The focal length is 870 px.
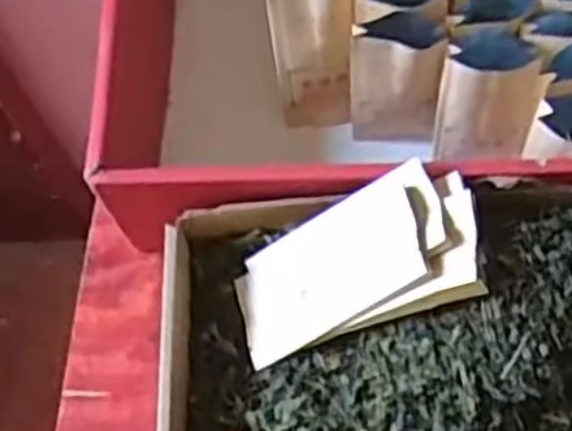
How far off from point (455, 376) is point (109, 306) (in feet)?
0.722

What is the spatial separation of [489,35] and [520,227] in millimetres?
103

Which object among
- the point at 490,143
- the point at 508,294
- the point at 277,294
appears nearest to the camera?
the point at 508,294

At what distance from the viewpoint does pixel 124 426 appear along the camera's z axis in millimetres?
495

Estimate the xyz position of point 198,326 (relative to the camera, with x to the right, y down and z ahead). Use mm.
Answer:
(-45, 58, 459)

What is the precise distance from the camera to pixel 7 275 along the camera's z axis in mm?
1132

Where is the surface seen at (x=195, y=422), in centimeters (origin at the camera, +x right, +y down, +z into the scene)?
(-4.5, 10.3, 43.6)

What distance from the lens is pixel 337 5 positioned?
475 mm

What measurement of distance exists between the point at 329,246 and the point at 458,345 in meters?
0.081

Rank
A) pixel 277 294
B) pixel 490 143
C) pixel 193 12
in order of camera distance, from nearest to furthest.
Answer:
1. pixel 277 294
2. pixel 490 143
3. pixel 193 12

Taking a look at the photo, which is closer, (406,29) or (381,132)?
(406,29)

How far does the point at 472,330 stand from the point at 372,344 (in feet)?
0.167

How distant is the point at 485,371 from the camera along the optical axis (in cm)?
39.2

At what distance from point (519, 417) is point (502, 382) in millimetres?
28

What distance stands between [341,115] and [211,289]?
0.142 metres

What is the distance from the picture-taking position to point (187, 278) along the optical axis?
46.2 cm

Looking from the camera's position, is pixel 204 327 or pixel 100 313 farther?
pixel 100 313

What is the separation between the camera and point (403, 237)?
0.404 m

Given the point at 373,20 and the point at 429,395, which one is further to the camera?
the point at 373,20

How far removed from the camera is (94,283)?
0.526 metres

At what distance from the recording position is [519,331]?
0.390 m

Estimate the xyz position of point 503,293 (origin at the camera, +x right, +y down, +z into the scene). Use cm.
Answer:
(10.1, 3.6, 39.7)

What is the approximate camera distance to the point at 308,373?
0.431 meters
